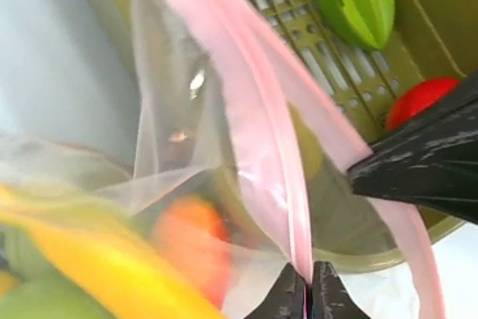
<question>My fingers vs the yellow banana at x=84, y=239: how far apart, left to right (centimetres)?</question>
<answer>12.0cm to the left.</answer>
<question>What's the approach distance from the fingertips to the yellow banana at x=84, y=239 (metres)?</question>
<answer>Estimated 0.080m.</answer>
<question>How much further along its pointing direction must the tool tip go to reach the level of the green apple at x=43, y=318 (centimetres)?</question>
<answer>That'd be 4.8cm.</answer>
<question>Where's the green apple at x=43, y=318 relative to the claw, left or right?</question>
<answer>Left.</answer>
